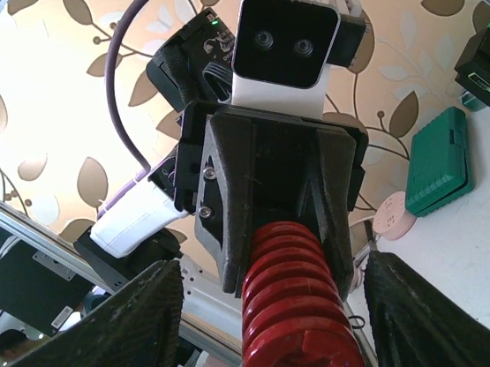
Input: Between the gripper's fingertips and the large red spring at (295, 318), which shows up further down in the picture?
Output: The large red spring at (295, 318)
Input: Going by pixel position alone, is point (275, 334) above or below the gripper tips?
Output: Below
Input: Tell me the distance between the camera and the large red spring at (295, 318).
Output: Approximately 0.080 m
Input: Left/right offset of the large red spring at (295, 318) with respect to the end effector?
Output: Right 0.007 m
